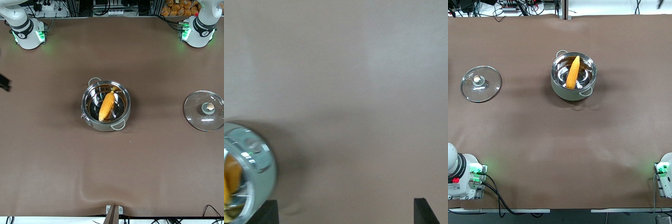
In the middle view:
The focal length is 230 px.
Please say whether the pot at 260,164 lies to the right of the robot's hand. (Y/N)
N
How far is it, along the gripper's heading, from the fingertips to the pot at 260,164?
34.8 cm
